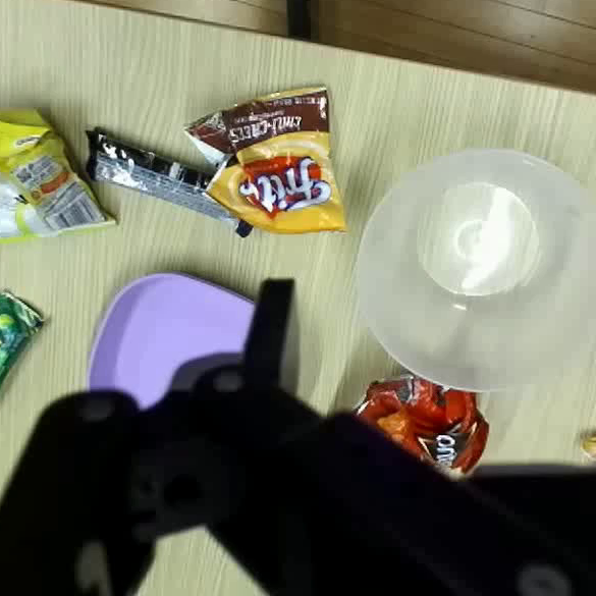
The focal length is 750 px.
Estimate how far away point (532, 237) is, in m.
0.650
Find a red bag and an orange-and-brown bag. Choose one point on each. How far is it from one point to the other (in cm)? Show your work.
Red bag: at (434, 422), depth ≈ 66.8 cm
Orange-and-brown bag: at (281, 167), depth ≈ 62.0 cm
Difference in the image plane ≈ 26.0 cm
Depth difference = 66.8 − 62.0 = 4.8 cm
Total distance = √(difference in the image plane² + depth difference²) = √(26.0² + 4.8²) = 26.4 cm
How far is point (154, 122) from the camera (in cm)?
64.4
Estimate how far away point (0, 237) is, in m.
0.666
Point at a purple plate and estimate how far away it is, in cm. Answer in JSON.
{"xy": [163, 336], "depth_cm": 70.3}
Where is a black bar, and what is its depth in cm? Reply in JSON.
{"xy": [152, 175], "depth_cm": 64.2}
